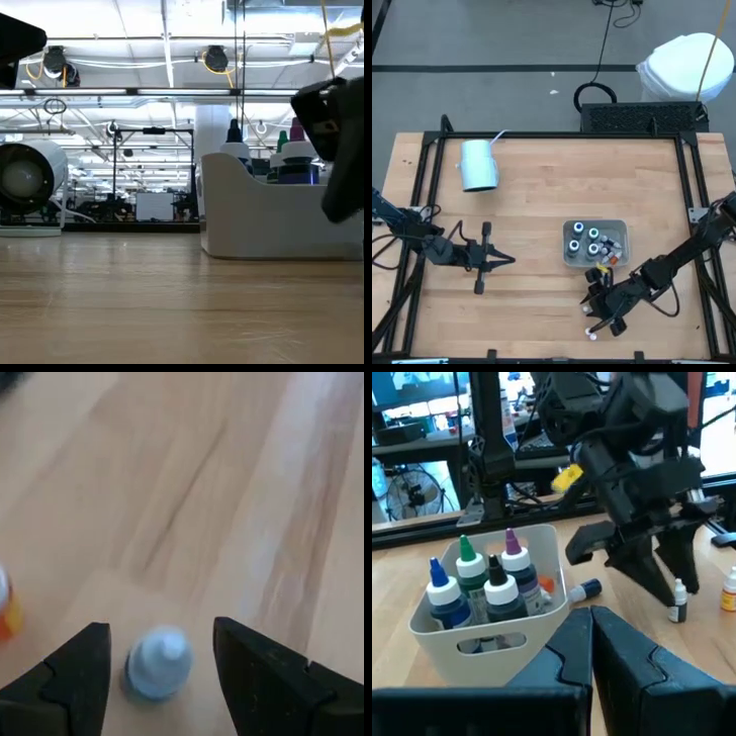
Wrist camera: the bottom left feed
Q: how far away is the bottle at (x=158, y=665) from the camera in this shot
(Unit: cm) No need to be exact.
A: 10
